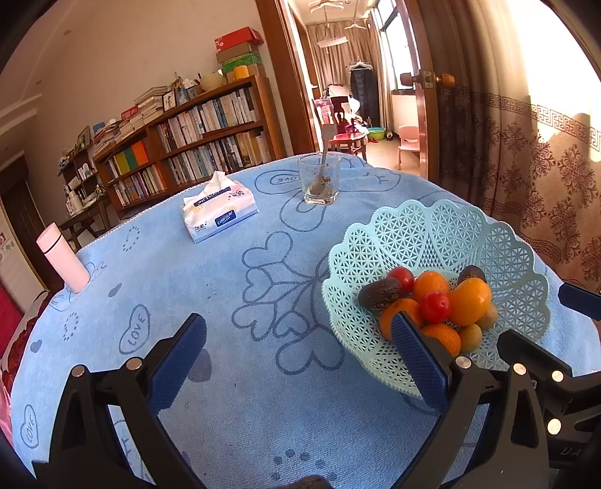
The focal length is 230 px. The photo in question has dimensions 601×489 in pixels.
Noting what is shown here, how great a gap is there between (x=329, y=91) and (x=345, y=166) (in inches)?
183.60

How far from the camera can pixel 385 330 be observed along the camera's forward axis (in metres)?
0.170

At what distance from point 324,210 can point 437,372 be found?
1.041 feet

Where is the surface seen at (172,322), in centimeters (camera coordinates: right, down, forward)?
(-15.4, 9.1, 24.3)

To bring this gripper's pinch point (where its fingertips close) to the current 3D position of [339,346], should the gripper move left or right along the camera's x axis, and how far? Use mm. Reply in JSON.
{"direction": "right", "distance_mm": 36}

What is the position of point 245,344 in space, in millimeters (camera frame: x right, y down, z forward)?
(-51, 94, 208)

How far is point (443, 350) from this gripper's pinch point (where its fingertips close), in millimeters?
83

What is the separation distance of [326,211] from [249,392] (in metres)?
0.276

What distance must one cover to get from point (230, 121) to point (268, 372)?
1326 mm

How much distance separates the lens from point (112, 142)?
1.206 metres

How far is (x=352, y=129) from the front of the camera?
281.6 centimetres

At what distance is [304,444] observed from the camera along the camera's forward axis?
0.413ft

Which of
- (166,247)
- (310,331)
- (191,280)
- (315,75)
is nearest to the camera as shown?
(310,331)

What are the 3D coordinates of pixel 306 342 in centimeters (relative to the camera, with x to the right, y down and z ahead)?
(0.7, 8.6, 19.9)

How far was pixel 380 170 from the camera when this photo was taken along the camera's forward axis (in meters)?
0.432

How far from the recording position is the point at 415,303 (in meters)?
0.168

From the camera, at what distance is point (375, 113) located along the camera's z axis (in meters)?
3.803

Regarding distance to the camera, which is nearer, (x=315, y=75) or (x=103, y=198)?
(x=103, y=198)

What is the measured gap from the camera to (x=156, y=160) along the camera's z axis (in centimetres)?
131.5

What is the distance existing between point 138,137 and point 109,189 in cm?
67.5

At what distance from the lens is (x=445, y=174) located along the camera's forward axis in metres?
0.876

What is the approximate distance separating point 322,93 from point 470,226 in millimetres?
4928

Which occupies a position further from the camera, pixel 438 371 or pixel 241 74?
pixel 241 74

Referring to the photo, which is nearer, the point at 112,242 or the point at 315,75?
the point at 112,242

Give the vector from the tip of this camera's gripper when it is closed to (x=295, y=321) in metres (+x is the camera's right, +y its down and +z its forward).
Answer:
(-0.003, 0.038, 0.089)

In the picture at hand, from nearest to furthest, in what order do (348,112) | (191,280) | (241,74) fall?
(191,280), (241,74), (348,112)

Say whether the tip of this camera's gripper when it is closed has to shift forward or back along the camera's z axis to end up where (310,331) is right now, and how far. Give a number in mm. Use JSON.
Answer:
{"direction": "forward", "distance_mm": 76}
